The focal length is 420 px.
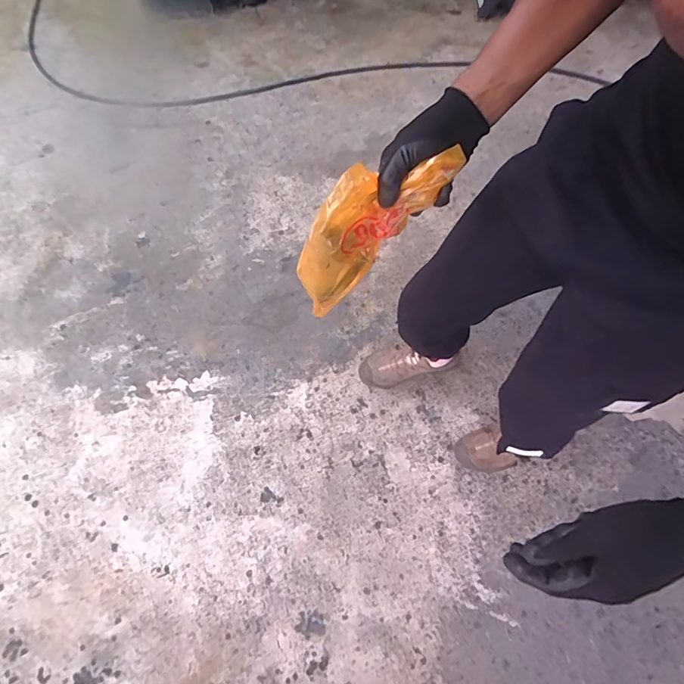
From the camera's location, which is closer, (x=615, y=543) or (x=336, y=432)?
(x=615, y=543)

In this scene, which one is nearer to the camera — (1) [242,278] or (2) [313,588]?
(2) [313,588]

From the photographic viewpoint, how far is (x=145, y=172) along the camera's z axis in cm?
157.4

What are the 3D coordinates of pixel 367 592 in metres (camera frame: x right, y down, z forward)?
(0.061, 0.600, 1.016)

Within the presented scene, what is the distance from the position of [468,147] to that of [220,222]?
3.808ft

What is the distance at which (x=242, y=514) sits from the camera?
1.091 meters

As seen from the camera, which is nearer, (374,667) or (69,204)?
(374,667)

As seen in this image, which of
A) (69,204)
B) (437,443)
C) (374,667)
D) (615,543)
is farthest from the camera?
(69,204)

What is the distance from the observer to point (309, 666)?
3.139ft

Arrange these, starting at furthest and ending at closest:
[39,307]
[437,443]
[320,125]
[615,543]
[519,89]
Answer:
[320,125] → [39,307] → [437,443] → [519,89] → [615,543]

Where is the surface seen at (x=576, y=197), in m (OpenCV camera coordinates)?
(0.278, -0.171, 0.501)

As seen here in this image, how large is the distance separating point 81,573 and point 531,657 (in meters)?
1.079

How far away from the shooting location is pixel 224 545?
106.1 centimetres

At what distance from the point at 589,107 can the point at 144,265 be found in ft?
4.309

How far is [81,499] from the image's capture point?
110.4 cm

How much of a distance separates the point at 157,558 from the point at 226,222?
1043 millimetres

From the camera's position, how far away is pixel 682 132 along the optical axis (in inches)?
17.34

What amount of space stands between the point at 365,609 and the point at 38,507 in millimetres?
869

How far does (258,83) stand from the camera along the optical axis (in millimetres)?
1750

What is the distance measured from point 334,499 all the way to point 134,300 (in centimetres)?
87.9

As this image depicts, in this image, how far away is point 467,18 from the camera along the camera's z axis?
185.8 centimetres

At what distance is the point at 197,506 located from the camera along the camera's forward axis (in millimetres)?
1098

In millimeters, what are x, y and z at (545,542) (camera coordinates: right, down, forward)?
(184, 181, 382)
